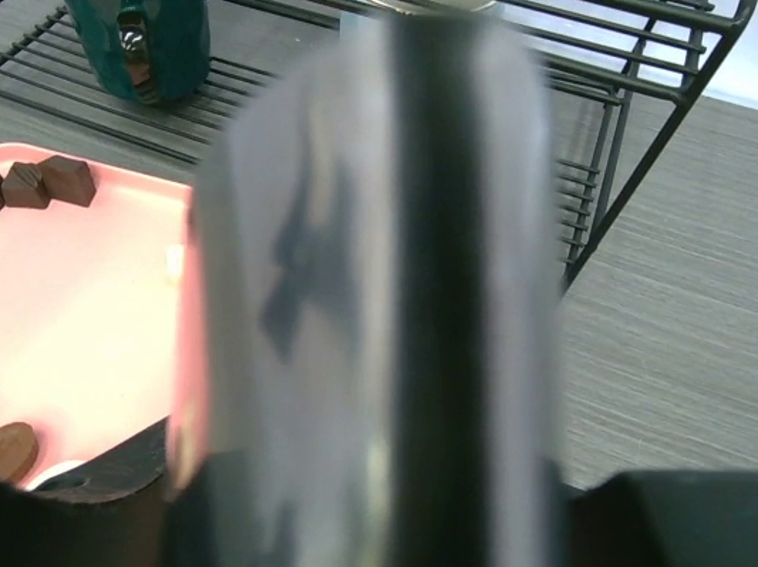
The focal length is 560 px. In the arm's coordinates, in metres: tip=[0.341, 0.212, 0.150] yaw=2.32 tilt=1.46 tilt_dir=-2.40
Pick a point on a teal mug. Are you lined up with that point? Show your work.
Teal mug: pixel (138, 33)
Going straight down, the gripper lands at: (316, 517)
Error right in the picture ≈ -0.101 m
Error up in the picture ≈ 0.239 m
Picture right, in the arm's axes = (cos(yaw), sin(yaw)) = (cos(2.32), sin(2.32)) = (-0.681, 0.732)
Picture up, in the arm's axes = (-sin(yaw), cos(yaw)) = (-0.732, -0.681)
Move = error right * picture right + error up * picture up = -0.101 * (-0.681, 0.732) + 0.239 * (-0.732, -0.681) = (-0.106, -0.237) m
Goal = tip + move = (0.341, 0.212) + (-0.106, -0.237) = (0.235, -0.025) m
Length of the move = sqrt((-0.106)^2 + (-0.237)^2) = 0.260 m
Lined up (within 0.02 m)? 0.260 >= 0.02, so no
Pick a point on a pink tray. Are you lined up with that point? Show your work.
Pink tray: pixel (67, 296)
Going straight down, the gripper lands at: (316, 517)
Error right in the picture ≈ -0.142 m
Error up in the picture ≈ 0.119 m
Picture right, in the arm's axes = (cos(yaw), sin(yaw)) = (cos(2.32), sin(2.32)) = (-0.681, 0.732)
Picture up, in the arm's axes = (-sin(yaw), cos(yaw)) = (-0.732, -0.681)
Move = error right * picture right + error up * picture up = -0.142 * (-0.681, 0.732) + 0.119 * (-0.732, -0.681) = (0.010, -0.185) m
Goal = tip + move = (0.341, 0.212) + (0.010, -0.185) = (0.351, 0.027) m
Length of the move = sqrt(0.010^2 + (-0.185)^2) = 0.185 m
Lined up (within 0.02 m)? 0.185 >= 0.02, so no
